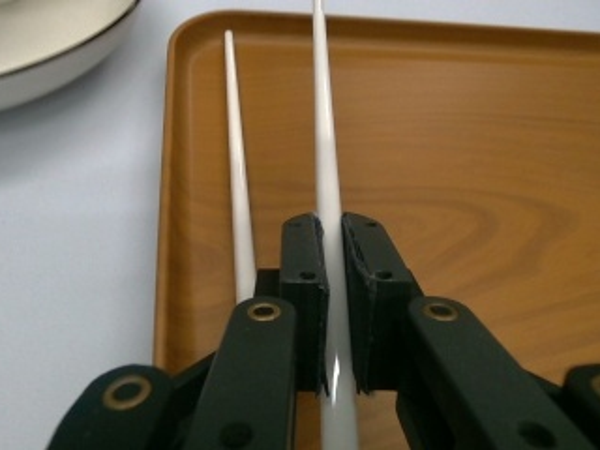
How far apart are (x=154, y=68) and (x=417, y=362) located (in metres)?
0.173

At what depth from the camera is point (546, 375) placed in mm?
118

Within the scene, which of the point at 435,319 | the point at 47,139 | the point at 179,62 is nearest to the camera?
the point at 435,319

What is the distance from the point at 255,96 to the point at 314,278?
0.123m

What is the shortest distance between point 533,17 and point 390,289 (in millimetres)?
288

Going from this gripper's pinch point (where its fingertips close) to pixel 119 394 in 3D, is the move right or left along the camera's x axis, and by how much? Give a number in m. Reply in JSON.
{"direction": "left", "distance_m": 0.031}

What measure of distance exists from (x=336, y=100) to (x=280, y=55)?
0.040 metres

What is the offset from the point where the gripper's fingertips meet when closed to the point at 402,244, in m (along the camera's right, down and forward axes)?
(0.030, -0.001, 0.030)

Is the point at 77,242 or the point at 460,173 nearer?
the point at 77,242

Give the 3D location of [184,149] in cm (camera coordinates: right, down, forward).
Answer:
(-4.4, -2.9, 15.2)

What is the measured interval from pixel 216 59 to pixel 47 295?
5.02 inches

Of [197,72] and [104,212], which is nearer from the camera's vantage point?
[104,212]

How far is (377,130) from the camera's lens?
178mm

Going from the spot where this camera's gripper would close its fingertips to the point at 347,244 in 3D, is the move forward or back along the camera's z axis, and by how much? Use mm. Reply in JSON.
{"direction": "back", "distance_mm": 21}

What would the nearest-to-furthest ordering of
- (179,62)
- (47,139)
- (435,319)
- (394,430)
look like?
(435,319) → (394,430) → (47,139) → (179,62)

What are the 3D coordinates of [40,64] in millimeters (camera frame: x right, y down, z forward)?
(-84, -52, 127)

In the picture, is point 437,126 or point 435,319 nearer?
point 435,319

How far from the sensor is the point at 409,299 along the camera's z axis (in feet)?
0.251

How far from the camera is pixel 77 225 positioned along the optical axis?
0.131m

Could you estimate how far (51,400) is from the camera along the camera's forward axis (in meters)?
0.101

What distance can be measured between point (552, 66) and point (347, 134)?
5.89 inches

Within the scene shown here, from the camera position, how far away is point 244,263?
0.126m

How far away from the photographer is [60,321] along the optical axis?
11.3 cm

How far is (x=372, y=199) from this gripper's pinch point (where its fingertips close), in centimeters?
4.8

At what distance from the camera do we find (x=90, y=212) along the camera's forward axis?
135 mm

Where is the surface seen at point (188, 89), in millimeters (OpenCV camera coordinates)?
(-48, -58, 173)

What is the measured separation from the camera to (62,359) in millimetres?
107
